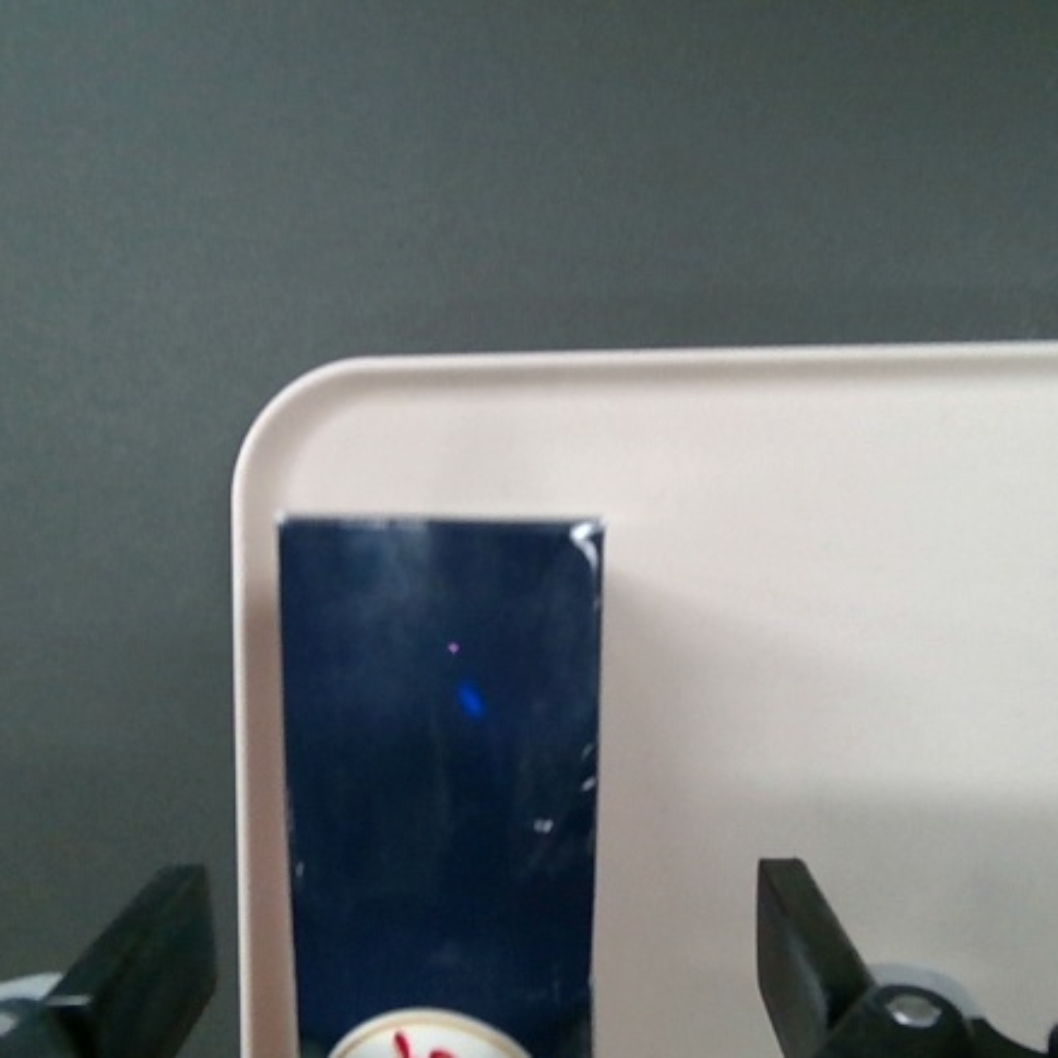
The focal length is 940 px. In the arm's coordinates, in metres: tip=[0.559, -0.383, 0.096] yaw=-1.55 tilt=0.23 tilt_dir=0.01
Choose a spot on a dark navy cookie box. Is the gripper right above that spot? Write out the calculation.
Dark navy cookie box: pixel (441, 789)
Going straight down, the gripper lands at: (480, 846)
Error right in the picture ≈ -0.008 m
Error up in the picture ≈ 0.011 m
Picture right, in the arm's axes = (cos(yaw), sin(yaw)) = (cos(-1.55), sin(-1.55)) = (0.021, -1.000)
Picture up, in the arm's axes = (-sin(yaw), cos(yaw)) = (1.000, 0.021)
Move = error right × picture right + error up × picture up = -0.008 × (0.021, -1.000) + 0.011 × (1.000, 0.021) = (0.011, 0.008) m
Target = tip + move = (0.559, -0.383) + (0.011, 0.008) = (0.570, -0.375) m
Distance to move = √(0.011² + 0.008²) = 0.014 m
Lined up (within 0.02 m)? 0.014 < 0.02, so yes
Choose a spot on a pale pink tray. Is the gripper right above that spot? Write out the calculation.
Pale pink tray: pixel (924, 648)
Going straight down, the gripper lands at: (480, 846)
Error right in the picture ≈ 0.113 m
Error up in the picture ≈ 0.034 m
Picture right, in the arm's axes = (cos(yaw), sin(yaw)) = (cos(-1.55), sin(-1.55)) = (0.021, -1.000)
Picture up, in the arm's axes = (-sin(yaw), cos(yaw)) = (1.000, 0.021)
Move = error right × picture right + error up × picture up = 0.113 × (0.021, -1.000) + 0.034 × (1.000, 0.021) = (0.036, -0.112) m
Target = tip + move = (0.559, -0.383) + (0.036, -0.112) = (0.595, -0.495) m
Distance to move = √(0.036² + (-0.112)²) = 0.118 m
Lined up (within 0.02 m)? 0.118 ≥ 0.02, so no
